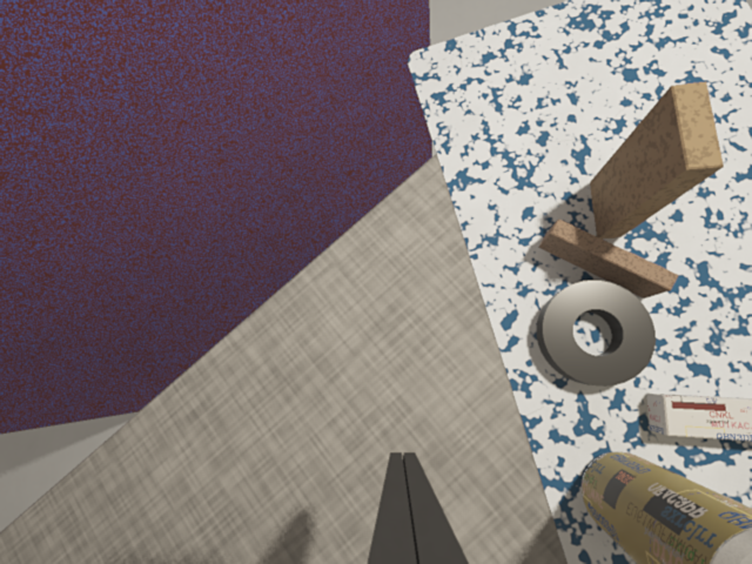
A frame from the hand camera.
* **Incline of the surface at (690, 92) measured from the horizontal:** 0°
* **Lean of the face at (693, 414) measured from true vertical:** 90°
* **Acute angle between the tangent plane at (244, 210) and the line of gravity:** 0°
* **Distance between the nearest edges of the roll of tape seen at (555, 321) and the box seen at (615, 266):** 0.6 cm
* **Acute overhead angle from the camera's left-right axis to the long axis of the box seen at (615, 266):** 31°
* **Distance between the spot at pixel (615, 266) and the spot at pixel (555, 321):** 5.3 cm
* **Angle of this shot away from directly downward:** 15°
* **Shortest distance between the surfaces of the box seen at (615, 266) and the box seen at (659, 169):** 1.4 cm
